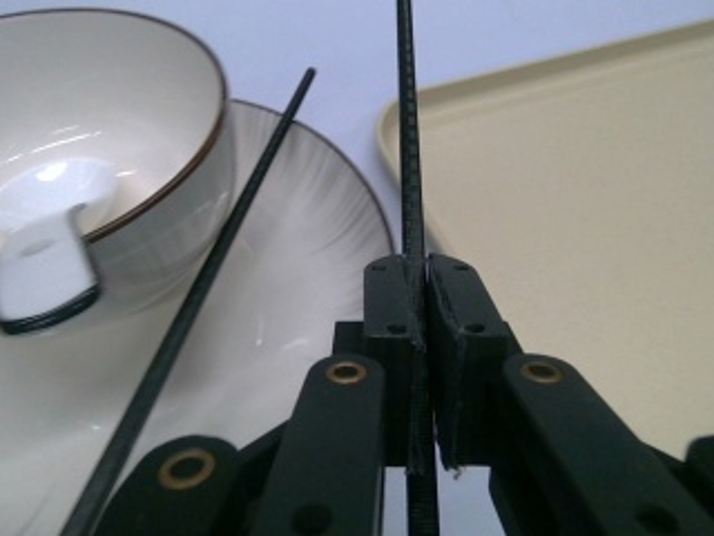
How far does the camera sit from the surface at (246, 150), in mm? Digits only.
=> 208
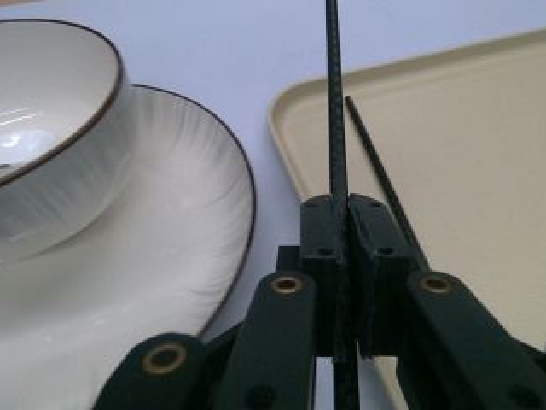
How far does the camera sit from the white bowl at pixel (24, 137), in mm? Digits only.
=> 191
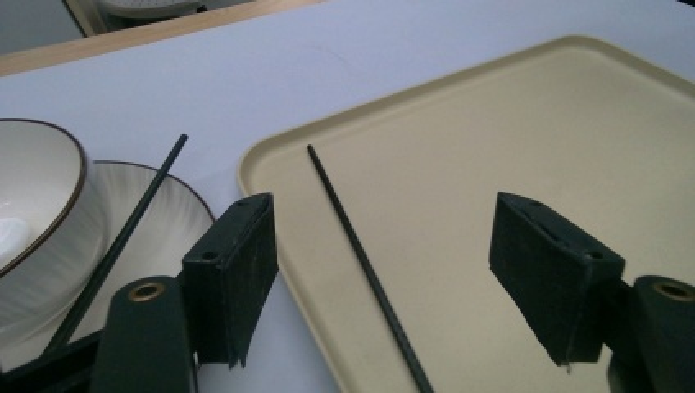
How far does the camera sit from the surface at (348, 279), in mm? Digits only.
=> 198
